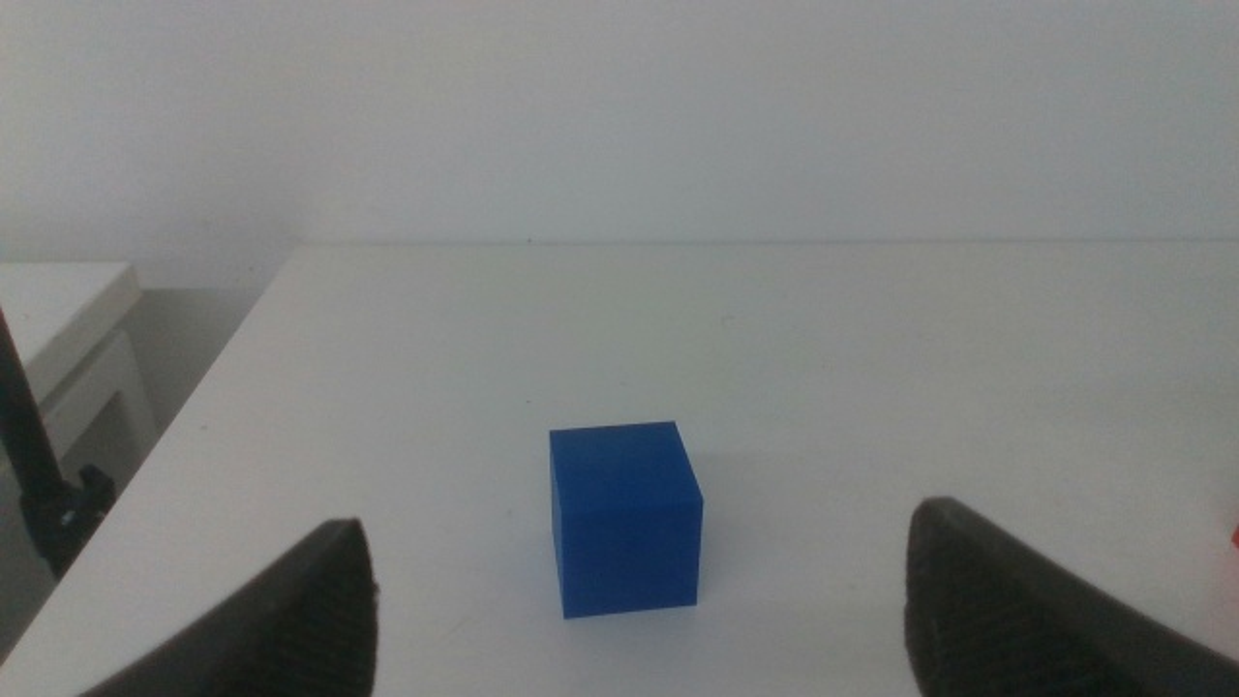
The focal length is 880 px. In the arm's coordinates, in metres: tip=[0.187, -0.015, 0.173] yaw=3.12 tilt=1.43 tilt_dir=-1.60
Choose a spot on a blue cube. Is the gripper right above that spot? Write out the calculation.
Blue cube: at (624, 517)
Where the gripper would land: below the picture
Error right in the picture ≈ 0.002 m
Error up in the picture ≈ 0.152 m
Picture right, in the arm's axes = (cos(yaw), sin(yaw)) = (cos(3.12), sin(3.12)) = (-1.000, 0.022)
Picture up, in the arm's axes = (-sin(yaw), cos(yaw)) = (-0.022, -1.000)
Move = error right × picture right + error up × picture up = 0.002 × (-1.000, 0.022) + 0.152 × (-0.022, -1.000) = (-0.005, -0.152) m
New position = tip + move = (0.187, -0.015) + (-0.005, -0.152) = (0.182, -0.167) m
Length of the move = √((-0.005)² + (-0.152)²) = 0.152 m
Lined up (within 0.02 m)? 0.152 ≥ 0.02, so no
